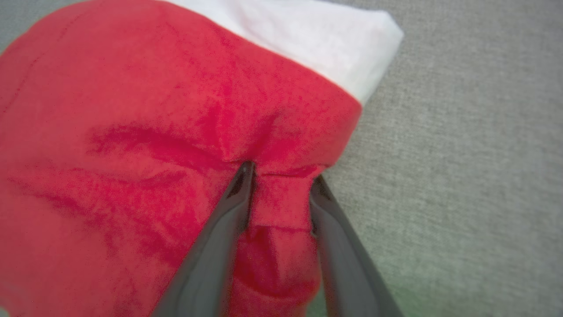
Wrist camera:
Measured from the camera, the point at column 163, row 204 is 0.096 m away.
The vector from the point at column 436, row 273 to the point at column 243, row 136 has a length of 0.094 m.
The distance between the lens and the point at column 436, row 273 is 0.080 m.
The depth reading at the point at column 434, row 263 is 0.081 m.
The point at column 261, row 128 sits 0.094 m from the camera.
